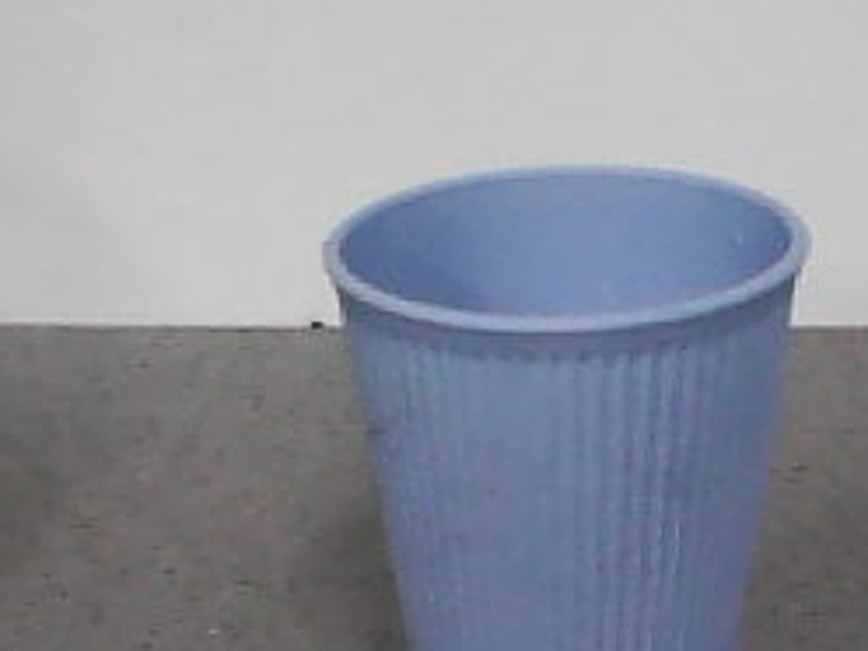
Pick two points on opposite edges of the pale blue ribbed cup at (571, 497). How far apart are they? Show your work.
True size ~ 6.6 cm
Edge pixels: (383, 497), (764, 497)
Size in the image = 764 - 383 = 381 px
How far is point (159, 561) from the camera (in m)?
0.424
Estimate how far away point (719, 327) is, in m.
0.265
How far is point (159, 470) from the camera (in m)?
0.468
